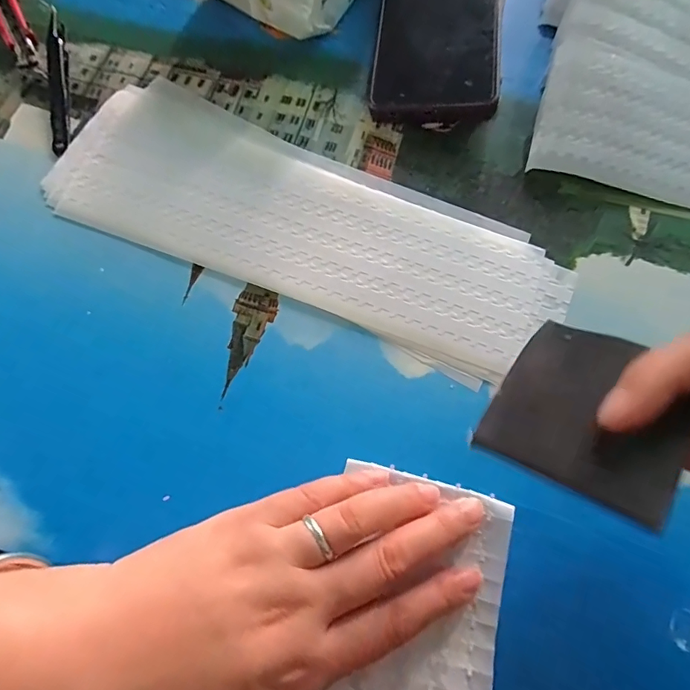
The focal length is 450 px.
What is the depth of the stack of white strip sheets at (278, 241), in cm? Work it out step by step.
Opposite edges: (81, 129), (566, 316)
Real size parallel to the image plane ≈ 29.9 cm
Size in the image = √((566 - 81)² + (316 - 129)²) = 520 px
Depth = focal length × real size / size in the image = 450 × 29.9 / 520 = 25.9 cm
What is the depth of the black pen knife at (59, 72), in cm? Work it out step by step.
Opposite edges: (54, 7), (61, 155)
Real size parallel to the image plane ≈ 9.3 cm
Size in the image = √((61 - 54)² + (155 - 7)²) = 148 px
Depth = focal length × real size / size in the image = 450 × 9.3 / 148 = 28.3 cm
